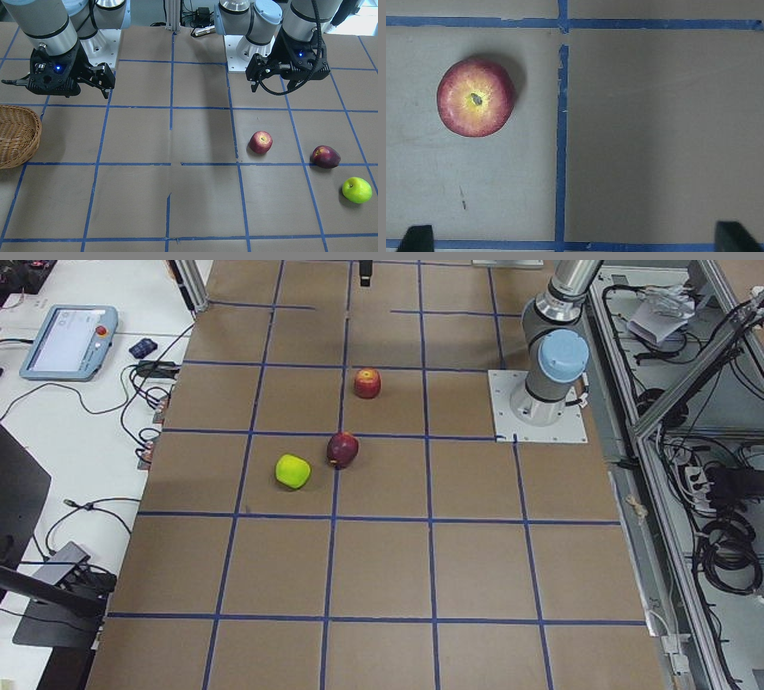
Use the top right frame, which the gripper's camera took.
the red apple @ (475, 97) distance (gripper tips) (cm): 27.1
